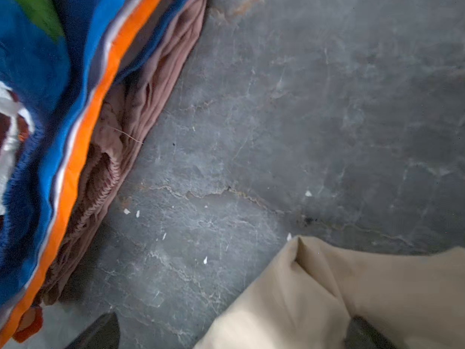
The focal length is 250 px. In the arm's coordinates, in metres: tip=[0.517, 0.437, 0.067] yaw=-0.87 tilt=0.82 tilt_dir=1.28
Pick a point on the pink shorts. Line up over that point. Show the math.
Pink shorts: pixel (138, 114)
Going straight down, the gripper lands at: (276, 298)
Error right in the image ~ -0.098 m
Error up in the image ~ 0.117 m
Image right, in the arm's axes = (cos(yaw), sin(yaw)) = (cos(-0.87), sin(-0.87)) = (0.645, -0.764)
Image up, in the arm's axes = (-sin(yaw), cos(yaw)) = (0.764, 0.645)
Move = error right * image right + error up * image up = -0.098 * (0.645, -0.764) + 0.117 * (0.764, 0.645) = (0.026, 0.150) m
Goal = tip + move = (0.517, 0.437) + (0.026, 0.150) = (0.543, 0.587) m
Distance to move = sqrt(0.026**2 + 0.150**2) = 0.152 m
Already lined up (within 0.02 m)? 0.152 >= 0.02, so no
